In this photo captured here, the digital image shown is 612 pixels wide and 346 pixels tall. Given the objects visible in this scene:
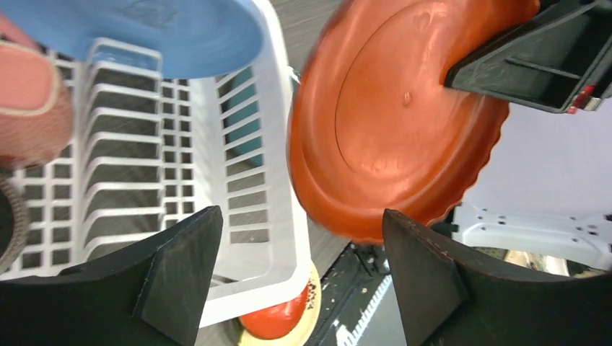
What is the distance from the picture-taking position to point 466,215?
498mm

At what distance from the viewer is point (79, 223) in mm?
292

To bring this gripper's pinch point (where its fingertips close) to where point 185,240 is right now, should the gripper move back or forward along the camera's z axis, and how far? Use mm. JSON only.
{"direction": "back", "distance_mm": 44}

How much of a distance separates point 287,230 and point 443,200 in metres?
0.146

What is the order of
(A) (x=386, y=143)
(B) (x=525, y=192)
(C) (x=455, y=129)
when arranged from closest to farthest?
1. (A) (x=386, y=143)
2. (C) (x=455, y=129)
3. (B) (x=525, y=192)

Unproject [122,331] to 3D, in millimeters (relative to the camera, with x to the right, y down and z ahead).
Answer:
(-42, 36, 70)

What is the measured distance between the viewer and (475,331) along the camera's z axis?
0.224 ft

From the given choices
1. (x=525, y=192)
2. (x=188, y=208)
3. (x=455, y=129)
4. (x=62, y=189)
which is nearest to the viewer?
(x=455, y=129)

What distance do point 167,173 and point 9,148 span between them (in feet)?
0.477

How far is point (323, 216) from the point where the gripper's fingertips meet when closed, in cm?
2.7

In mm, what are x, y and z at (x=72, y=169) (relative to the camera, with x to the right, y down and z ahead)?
(-225, -5, 298)

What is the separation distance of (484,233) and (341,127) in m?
0.421

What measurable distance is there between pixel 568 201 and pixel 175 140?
0.803m

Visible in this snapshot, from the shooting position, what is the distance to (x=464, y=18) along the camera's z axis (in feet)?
0.586

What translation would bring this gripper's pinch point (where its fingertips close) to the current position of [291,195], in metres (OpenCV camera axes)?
(-0.010, 0.003, 0.153)

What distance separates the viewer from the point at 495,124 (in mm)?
214

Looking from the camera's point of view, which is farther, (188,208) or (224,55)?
(188,208)

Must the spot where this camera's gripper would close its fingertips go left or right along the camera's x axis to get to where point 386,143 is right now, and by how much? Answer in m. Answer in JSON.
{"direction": "right", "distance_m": 0.051}

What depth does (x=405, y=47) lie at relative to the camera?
16.7 cm

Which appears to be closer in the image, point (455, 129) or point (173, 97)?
point (455, 129)

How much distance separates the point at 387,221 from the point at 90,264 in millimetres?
109

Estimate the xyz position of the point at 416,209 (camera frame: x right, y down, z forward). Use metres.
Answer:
(0.076, 0.024, 0.214)

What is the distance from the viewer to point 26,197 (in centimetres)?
27.3

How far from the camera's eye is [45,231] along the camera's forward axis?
277 mm

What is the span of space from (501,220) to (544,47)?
1.176 feet

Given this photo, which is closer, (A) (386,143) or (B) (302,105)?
(B) (302,105)

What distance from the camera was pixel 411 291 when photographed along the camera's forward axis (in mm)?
108
